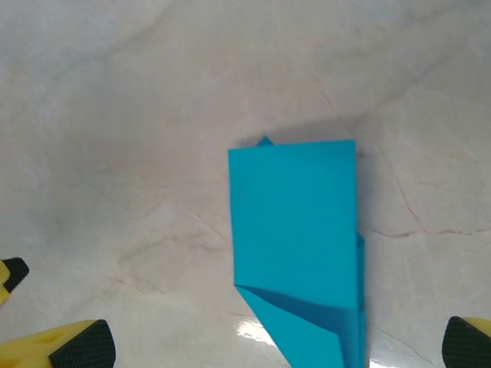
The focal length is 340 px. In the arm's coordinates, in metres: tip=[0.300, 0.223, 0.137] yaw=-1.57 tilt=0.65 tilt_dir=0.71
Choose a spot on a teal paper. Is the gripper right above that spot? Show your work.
Teal paper: at (298, 244)
Going straight down, the gripper lands at: (369, 269)
Offset right in the image ≈ -0.041 m
Offset up in the image ≈ 0.015 m
Image right, in the arm's axes = (cos(yaw), sin(yaw)) = (cos(-1.57), sin(-1.57)) = (0.001, -1.000)
Image up, in the arm's axes = (-sin(yaw), cos(yaw)) = (1.000, 0.001)
Move = offset right * image right + offset up * image up = -0.041 * (0.001, -1.000) + 0.015 * (1.000, 0.001) = (0.015, 0.041) m
Goal = tip + move = (0.300, 0.223) + (0.015, 0.041) = (0.315, 0.264) m
Length of the move = sqrt(0.015^2 + 0.041^2) = 0.044 m
Lined up (within 0.02 m)? 0.044 >= 0.02, so no
